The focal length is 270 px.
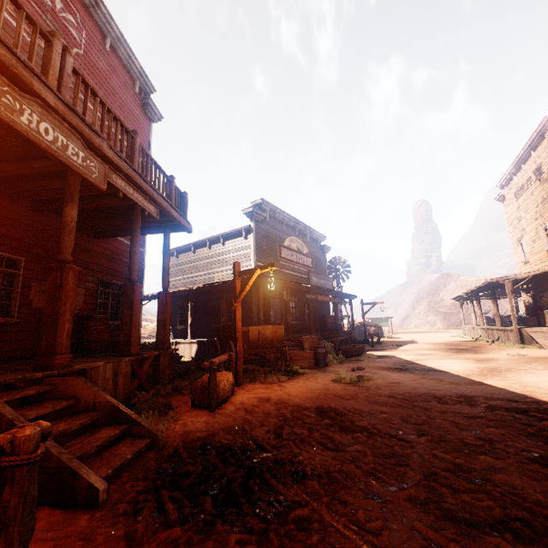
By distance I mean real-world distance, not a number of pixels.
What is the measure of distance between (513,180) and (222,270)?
23605 millimetres

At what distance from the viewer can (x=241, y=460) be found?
3.19 meters

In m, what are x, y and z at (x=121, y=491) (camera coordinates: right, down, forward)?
(-1.48, 2.10, 2.65)

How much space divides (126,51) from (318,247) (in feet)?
54.0

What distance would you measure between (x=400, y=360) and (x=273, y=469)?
947 cm

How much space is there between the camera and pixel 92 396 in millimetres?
3715

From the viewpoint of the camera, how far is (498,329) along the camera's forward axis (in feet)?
55.0

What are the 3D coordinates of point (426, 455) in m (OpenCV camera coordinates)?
(1.74, 2.06, 3.12)

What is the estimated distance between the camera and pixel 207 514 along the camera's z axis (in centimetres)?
226

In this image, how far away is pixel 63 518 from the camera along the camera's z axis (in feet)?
7.47

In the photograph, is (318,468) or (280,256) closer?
(318,468)

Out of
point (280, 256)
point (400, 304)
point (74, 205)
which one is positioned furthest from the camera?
point (400, 304)

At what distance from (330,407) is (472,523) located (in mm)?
3142

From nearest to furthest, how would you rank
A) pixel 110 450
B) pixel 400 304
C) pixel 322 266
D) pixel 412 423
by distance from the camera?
pixel 110 450 < pixel 412 423 < pixel 322 266 < pixel 400 304

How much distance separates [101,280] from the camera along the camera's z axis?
30.7ft

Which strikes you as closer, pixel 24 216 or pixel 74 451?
pixel 74 451

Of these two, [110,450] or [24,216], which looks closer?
[110,450]

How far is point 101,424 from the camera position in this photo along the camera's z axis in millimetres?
3637

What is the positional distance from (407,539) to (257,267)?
572 centimetres

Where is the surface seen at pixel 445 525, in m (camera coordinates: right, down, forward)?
(1.28, 1.88, 2.04)

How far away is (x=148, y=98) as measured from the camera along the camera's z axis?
1260 cm

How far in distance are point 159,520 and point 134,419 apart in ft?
5.52

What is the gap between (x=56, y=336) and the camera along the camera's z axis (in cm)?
427
